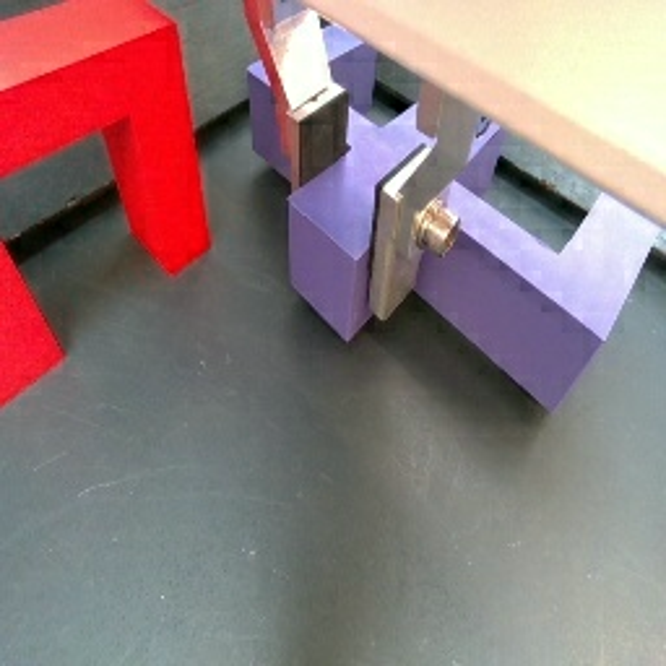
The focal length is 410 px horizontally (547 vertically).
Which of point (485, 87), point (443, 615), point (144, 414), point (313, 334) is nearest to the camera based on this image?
point (485, 87)

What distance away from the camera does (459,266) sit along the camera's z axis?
154 millimetres

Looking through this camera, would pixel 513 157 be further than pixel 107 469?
Yes

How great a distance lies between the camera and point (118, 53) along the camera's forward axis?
112 mm

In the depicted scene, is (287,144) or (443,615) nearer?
(443,615)

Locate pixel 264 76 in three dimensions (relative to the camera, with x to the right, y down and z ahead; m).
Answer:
(-0.029, -0.093, 0.193)

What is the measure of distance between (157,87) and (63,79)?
0.087 ft

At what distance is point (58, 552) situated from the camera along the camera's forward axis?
4.35 inches

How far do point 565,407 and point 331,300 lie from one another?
89 mm

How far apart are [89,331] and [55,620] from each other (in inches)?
2.87

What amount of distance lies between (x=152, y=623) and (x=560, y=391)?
0.141 m

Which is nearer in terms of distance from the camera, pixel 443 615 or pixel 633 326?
pixel 443 615

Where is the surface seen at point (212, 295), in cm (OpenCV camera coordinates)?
(-4.4, -1.2, 15.9)

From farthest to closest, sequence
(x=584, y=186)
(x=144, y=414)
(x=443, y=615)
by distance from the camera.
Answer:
(x=584, y=186) → (x=144, y=414) → (x=443, y=615)

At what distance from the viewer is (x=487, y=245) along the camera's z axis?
14.4 centimetres

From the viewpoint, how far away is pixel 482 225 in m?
0.150

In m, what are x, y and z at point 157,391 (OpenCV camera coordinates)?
(-0.056, 0.014, 0.137)

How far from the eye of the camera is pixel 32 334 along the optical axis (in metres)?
0.128

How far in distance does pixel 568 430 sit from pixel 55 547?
16.2 cm

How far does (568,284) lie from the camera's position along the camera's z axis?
0.450 ft

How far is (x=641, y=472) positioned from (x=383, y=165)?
0.122 metres

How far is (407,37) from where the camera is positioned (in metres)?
0.070

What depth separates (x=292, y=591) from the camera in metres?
0.110
